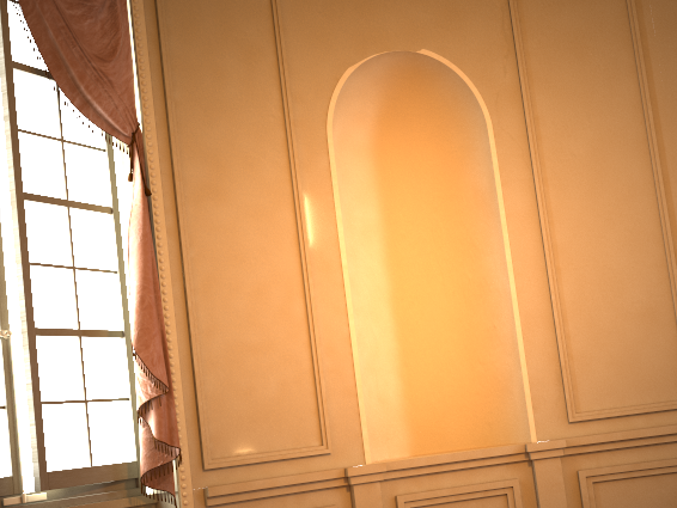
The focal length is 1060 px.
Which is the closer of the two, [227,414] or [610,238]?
[227,414]

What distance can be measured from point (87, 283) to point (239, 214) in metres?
0.85

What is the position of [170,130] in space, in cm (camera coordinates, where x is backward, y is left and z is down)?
(-536, 83, -61)

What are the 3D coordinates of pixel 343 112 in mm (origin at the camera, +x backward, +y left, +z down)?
(-6138, -34, -806)

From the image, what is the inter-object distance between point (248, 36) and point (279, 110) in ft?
1.39

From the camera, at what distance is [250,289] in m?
5.43

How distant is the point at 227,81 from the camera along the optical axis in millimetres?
5620

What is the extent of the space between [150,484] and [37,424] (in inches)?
25.4

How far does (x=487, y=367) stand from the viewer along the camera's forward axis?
6026mm

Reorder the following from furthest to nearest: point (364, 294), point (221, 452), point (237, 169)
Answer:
1. point (364, 294)
2. point (237, 169)
3. point (221, 452)

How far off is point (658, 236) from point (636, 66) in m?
0.98

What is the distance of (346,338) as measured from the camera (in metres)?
5.59

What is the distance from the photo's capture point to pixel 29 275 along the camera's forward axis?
15.8 feet

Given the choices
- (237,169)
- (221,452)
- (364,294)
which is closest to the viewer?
(221,452)

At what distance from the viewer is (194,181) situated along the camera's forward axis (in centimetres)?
540

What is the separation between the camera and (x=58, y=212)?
5.07 meters

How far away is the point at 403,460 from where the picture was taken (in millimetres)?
5497

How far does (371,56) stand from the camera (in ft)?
19.6

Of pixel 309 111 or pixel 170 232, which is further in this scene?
pixel 309 111

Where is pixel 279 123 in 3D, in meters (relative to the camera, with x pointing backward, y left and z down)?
(-5.70, 0.31, -0.69)

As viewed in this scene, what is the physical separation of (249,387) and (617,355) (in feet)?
6.67

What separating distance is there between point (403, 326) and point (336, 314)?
69 cm
